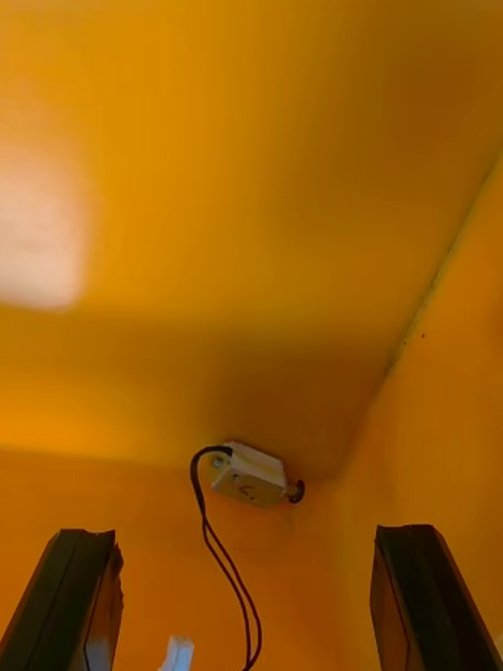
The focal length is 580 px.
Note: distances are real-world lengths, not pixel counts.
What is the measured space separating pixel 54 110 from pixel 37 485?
4.06 inches

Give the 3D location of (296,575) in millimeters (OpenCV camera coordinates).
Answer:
(12, 66, 164)

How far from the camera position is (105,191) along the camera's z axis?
4.62 inches

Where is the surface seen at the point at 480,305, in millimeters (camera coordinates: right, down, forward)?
(49, -7, 122)

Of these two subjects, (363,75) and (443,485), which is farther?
(443,485)

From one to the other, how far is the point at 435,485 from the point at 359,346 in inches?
1.47

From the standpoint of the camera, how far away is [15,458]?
0.541ft

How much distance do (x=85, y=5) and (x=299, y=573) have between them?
5.82 inches

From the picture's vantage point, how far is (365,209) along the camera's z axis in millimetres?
124

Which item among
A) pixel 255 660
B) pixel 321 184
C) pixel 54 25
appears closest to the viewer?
pixel 54 25

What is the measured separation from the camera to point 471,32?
101mm

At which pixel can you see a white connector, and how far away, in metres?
(250, 474), 0.163 metres

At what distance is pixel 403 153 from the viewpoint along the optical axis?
116 mm

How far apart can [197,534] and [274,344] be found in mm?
59

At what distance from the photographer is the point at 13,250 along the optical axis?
0.12 m

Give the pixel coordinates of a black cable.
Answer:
[258,638]

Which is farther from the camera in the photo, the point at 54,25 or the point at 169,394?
the point at 169,394

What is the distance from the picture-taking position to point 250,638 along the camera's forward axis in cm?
14.8

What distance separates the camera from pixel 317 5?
97 mm
